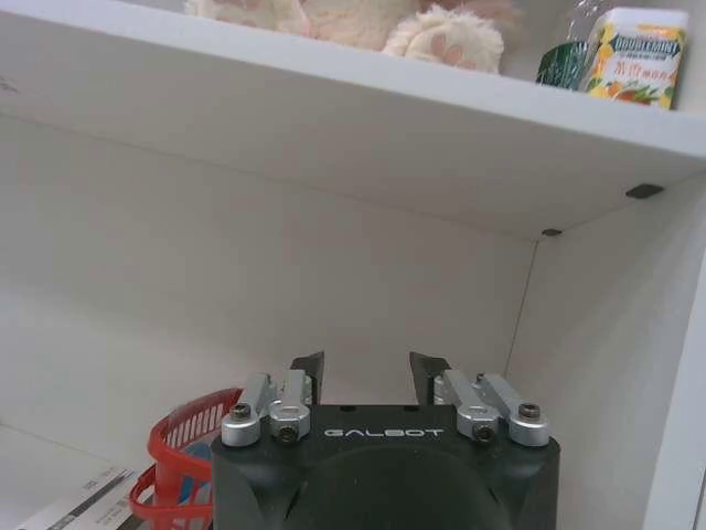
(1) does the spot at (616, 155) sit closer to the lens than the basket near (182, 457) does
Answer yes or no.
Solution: yes
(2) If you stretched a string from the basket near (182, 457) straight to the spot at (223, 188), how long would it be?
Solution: 281 mm or so.
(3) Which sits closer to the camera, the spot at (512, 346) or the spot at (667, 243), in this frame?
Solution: The spot at (667, 243) is in front.
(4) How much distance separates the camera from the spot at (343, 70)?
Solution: The spot at (343, 70) sits about 200 mm away.
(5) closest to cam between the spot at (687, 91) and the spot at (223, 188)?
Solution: The spot at (687, 91) sits closer.
